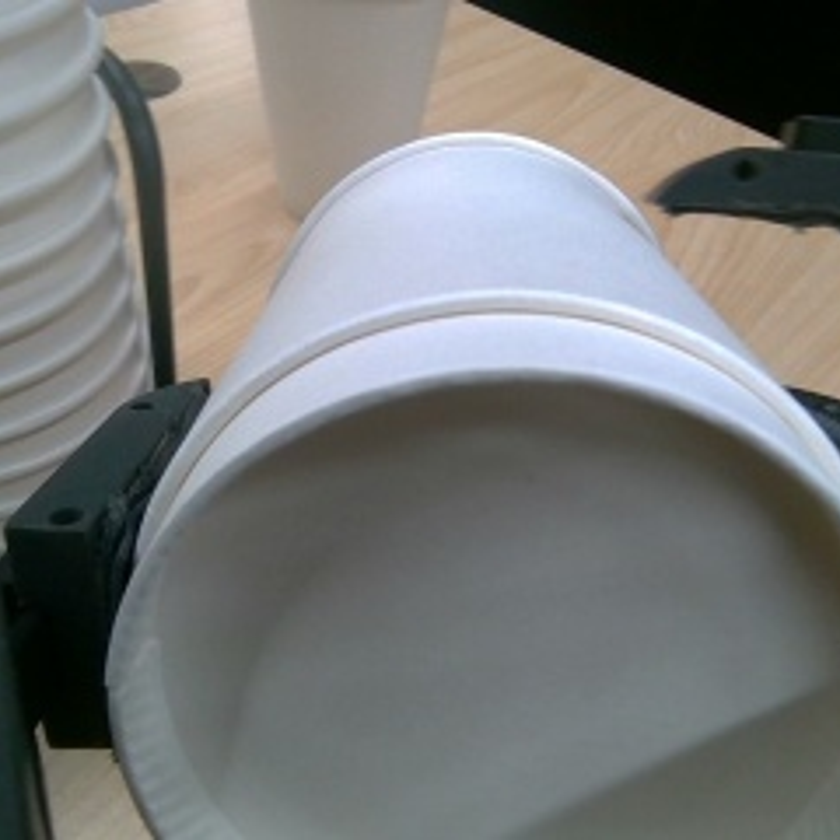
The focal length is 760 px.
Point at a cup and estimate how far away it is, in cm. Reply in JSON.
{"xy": [348, 50], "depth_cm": 28.0}
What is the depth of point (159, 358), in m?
0.203
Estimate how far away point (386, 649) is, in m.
0.074
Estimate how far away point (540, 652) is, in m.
0.073
